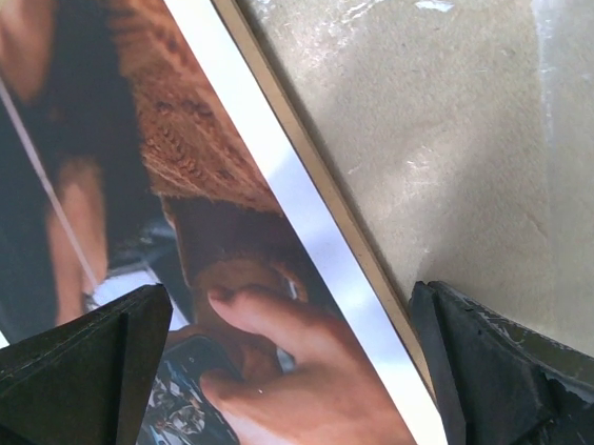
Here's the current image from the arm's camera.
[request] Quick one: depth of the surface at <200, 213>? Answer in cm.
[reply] Close to 18 centimetres.
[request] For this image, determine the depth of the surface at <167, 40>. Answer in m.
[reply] 0.16 metres.
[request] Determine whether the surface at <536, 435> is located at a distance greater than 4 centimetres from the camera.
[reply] yep
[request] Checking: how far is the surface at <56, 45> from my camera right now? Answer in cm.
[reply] 19 centimetres.
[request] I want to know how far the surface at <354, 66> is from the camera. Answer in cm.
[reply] Looks like 13 centimetres.
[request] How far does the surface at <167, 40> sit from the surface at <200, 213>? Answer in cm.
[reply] Just about 6 centimetres.
